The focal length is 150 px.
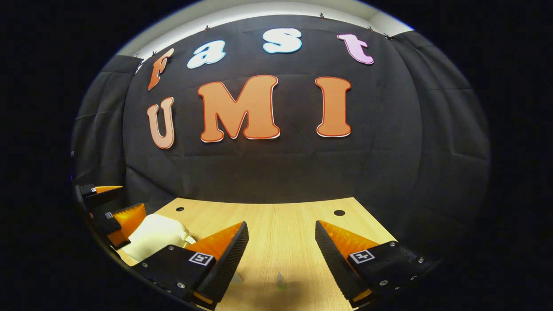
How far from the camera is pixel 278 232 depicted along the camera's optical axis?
48.5cm

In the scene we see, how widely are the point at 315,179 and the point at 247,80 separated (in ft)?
1.95

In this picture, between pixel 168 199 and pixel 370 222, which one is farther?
pixel 168 199

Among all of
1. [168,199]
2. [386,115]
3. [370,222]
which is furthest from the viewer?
[168,199]

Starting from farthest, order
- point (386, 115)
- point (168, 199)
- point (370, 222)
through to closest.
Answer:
point (168, 199), point (386, 115), point (370, 222)

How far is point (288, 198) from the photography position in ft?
2.28

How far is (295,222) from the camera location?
54.4 centimetres

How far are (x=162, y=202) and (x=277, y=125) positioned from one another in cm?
88.8

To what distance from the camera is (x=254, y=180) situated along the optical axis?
2.184ft

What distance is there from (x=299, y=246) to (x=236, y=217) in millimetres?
341

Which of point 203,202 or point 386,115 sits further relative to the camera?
point 203,202

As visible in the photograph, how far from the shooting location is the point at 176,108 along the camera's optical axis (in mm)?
541

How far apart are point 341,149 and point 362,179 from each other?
0.813 ft

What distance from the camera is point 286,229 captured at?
50.3cm

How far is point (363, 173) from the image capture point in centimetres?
64.4

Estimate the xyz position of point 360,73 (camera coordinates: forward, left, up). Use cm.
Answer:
(48.0, -39.6, 44.9)

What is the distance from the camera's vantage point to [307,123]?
569 millimetres

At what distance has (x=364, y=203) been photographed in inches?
27.60

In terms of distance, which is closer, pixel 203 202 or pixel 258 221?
pixel 258 221

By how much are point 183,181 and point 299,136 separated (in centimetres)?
67.7

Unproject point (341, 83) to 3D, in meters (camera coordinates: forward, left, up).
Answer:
(0.503, -0.280, 0.359)

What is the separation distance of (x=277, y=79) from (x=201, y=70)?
375 millimetres

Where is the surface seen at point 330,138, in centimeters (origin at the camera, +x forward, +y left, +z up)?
(58.8, -23.7, 8.7)
